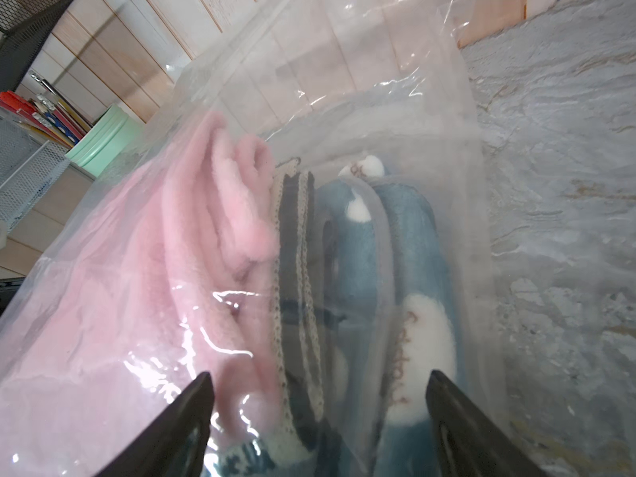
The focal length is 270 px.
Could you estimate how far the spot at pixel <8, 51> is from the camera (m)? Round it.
0.31 meters
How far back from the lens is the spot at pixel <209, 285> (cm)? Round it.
12 centimeters
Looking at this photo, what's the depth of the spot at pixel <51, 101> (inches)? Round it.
14 inches
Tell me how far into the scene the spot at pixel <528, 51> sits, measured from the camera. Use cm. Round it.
24 centimeters
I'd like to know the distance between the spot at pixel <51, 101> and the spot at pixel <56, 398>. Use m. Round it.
0.43 meters
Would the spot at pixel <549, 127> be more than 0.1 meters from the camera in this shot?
yes
